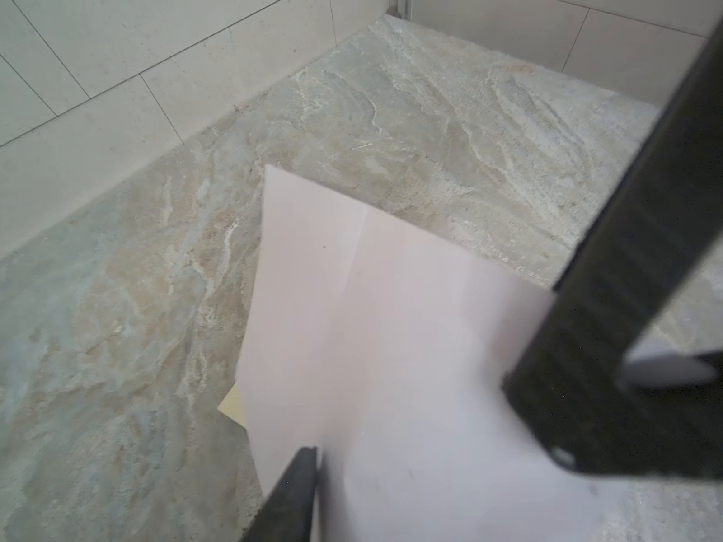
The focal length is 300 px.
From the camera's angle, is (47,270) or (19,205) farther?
(19,205)

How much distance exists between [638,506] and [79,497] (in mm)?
389

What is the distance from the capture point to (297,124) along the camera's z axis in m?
0.424

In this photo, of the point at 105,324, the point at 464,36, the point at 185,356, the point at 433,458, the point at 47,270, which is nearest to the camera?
the point at 433,458

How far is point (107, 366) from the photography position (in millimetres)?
267

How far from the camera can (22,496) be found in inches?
8.63

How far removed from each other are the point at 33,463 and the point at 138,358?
0.096m

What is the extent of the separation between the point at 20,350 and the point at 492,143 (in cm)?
53.0

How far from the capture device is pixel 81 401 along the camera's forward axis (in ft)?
0.827

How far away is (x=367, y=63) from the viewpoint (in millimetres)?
489

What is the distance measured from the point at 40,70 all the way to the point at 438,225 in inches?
16.91

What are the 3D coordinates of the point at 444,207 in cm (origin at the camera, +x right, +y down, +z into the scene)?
(9.0, -6.3, 32.9)

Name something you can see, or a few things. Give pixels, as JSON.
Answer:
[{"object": "sheet", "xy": [392, 328]}]

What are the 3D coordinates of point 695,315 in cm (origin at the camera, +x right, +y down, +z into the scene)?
(28.0, 3.6, 24.8)

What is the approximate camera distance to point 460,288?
0.070 metres

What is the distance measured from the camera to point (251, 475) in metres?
0.214

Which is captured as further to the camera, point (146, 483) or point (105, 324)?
point (105, 324)

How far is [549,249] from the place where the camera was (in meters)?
0.292
